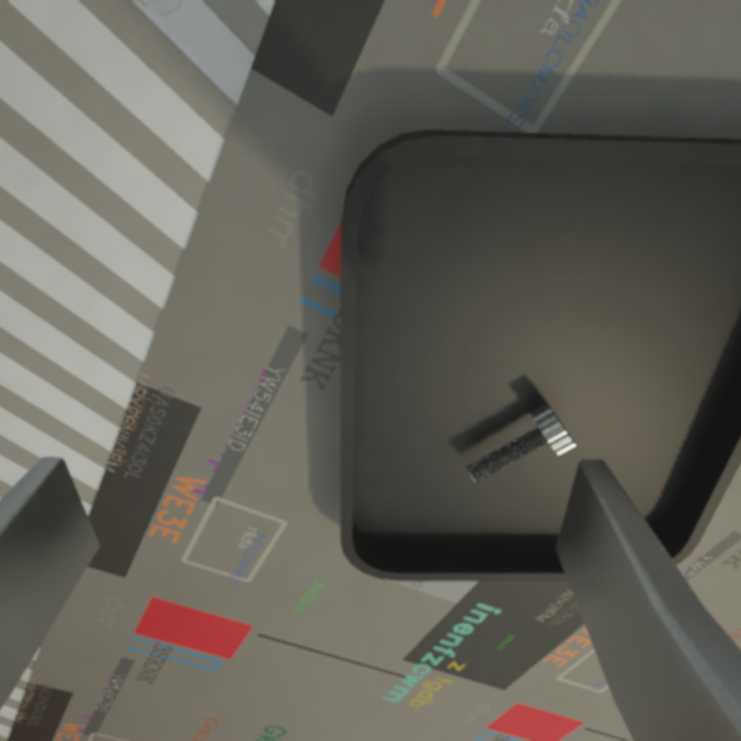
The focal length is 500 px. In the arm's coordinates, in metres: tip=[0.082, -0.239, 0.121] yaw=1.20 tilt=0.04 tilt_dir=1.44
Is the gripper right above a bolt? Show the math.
Bolt: pixel (525, 443)
Spot straight below the gripper: (334, 361)
Gap right in the picture ~ 0.055 m
Gap up in the picture ~ -0.022 m
Picture right, in the arm's axes = (cos(yaw), sin(yaw)) = (cos(1.20), sin(1.20)) = (0.362, 0.932)
Picture up, in the arm's axes = (-sin(yaw), cos(yaw)) = (-0.932, 0.362)
Move = gap right * picture right + gap up * picture up = 0.055 * (0.362, 0.932) + (-0.022) * (-0.932, 0.362) = (0.040, 0.043) m
Target = tip + move = (0.082, -0.239) + (0.040, 0.043) = (0.122, -0.196) m
Distance to move = sqrt(0.040**2 + 0.043**2) = 0.059 m
Lined up (within 0.02 m)? 0.059 >= 0.02, so no
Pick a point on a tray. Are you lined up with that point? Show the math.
Tray: pixel (570, 324)
Spot straight below the gripper: (334, 361)
Gap right in the picture ~ 0.064 m
Gap up in the picture ~ 0.012 m
Picture right, in the arm's axes = (cos(yaw), sin(yaw)) = (cos(1.20), sin(1.20)) = (0.362, 0.932)
Picture up, in the arm's axes = (-sin(yaw), cos(yaw)) = (-0.932, 0.362)
Move = gap right * picture right + gap up * picture up = 0.064 * (0.362, 0.932) + 0.012 * (-0.932, 0.362) = (0.012, 0.064) m
Target = tip + move = (0.082, -0.239) + (0.012, 0.064) = (0.094, -0.175) m
Distance to move = sqrt(0.012**2 + 0.064**2) = 0.065 m
Lined up (within 0.02 m)? 0.065 >= 0.02, so no
